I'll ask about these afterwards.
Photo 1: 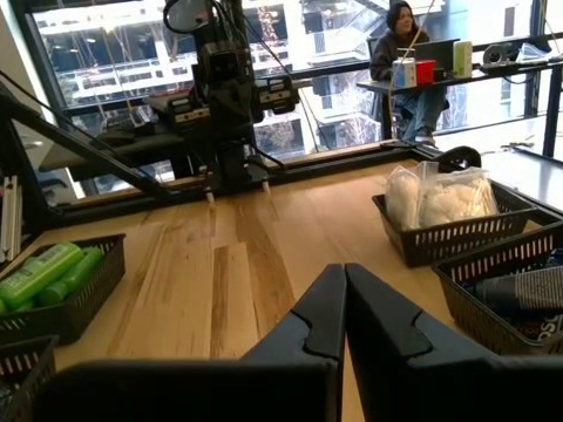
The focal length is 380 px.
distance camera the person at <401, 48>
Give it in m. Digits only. 2.53
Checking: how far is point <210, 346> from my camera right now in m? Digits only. 0.36
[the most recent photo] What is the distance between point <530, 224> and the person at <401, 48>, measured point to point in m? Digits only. 2.42
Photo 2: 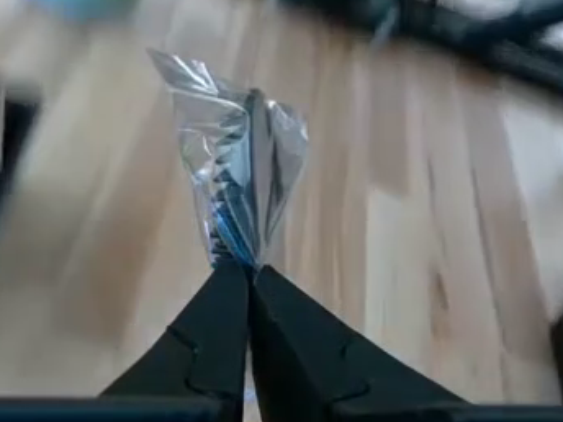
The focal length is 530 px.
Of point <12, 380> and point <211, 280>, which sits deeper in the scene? point <12, 380>
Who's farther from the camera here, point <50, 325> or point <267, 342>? point <50, 325>
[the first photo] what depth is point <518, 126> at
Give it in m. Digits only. 3.63
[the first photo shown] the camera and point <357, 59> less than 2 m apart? no
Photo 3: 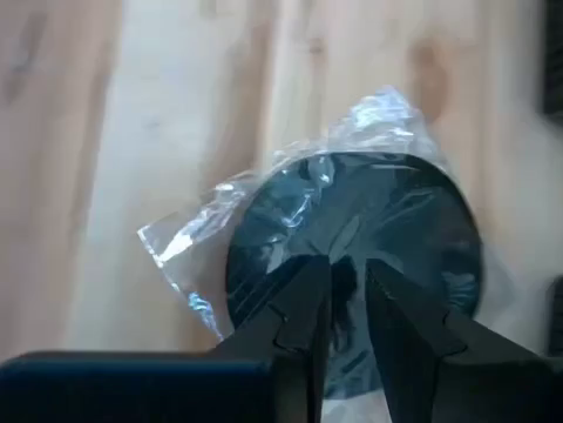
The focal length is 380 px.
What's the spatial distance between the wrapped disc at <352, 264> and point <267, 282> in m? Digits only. 0.03
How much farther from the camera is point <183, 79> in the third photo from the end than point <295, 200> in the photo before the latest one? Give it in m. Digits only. 3.21
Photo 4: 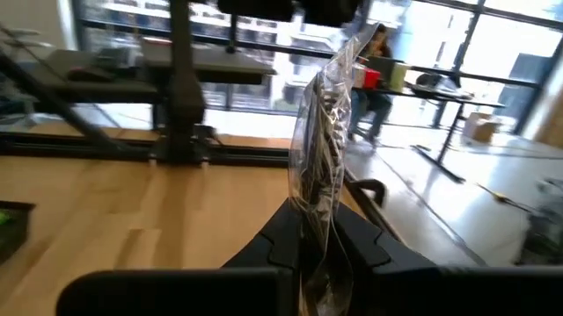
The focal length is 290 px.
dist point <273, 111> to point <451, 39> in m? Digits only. 2.46
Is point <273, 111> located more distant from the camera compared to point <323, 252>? yes
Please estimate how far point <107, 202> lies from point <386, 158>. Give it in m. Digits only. 2.98
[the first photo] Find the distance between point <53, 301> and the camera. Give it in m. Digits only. 0.41
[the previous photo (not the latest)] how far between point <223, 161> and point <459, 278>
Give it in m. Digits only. 0.09
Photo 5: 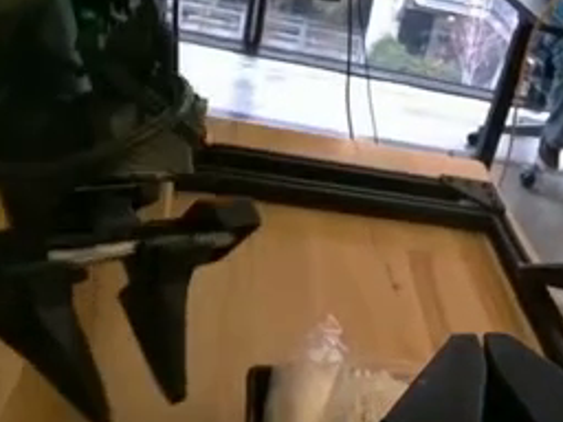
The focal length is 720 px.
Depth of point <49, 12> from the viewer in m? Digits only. 0.31
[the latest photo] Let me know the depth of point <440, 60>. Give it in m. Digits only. 3.60
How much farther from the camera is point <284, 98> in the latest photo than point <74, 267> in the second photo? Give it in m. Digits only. 3.04
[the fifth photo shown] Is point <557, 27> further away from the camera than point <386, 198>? yes
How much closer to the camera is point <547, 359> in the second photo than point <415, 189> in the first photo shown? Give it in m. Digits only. 0.06
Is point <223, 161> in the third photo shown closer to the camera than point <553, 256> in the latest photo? yes
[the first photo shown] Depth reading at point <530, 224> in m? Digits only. 0.45
